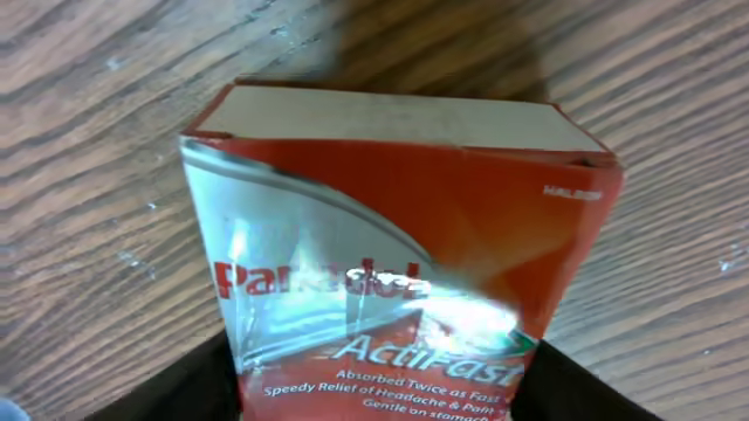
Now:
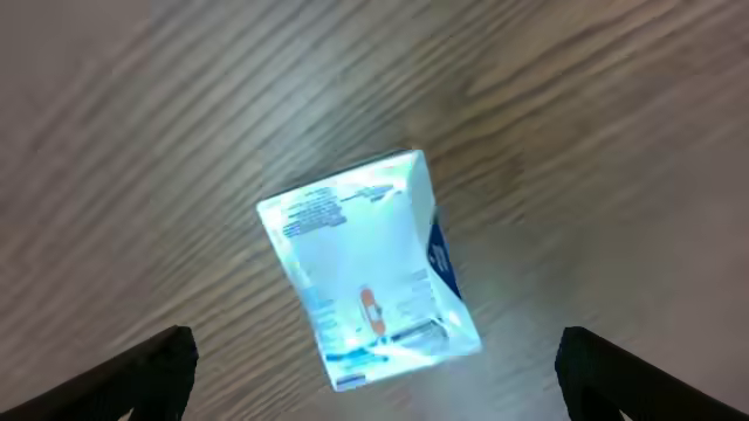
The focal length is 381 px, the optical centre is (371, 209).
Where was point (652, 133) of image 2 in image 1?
out of view
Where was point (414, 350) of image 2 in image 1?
out of view
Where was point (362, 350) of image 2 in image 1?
out of view
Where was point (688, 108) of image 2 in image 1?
out of view
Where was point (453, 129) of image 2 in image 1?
out of view
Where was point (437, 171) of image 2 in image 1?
out of view
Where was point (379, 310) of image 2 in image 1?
out of view
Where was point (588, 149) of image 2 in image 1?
out of view
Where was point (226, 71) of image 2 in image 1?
out of view
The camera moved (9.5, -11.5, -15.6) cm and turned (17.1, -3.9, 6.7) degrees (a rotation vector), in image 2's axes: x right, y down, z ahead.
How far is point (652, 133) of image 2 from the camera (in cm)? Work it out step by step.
Same point in image 1: out of view, so can't triangulate
Estimated depth ≈ 20.0 cm
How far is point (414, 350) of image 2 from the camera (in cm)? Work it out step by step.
Same point in image 1: out of view, so can't triangulate
Estimated depth ≈ 19.0 cm
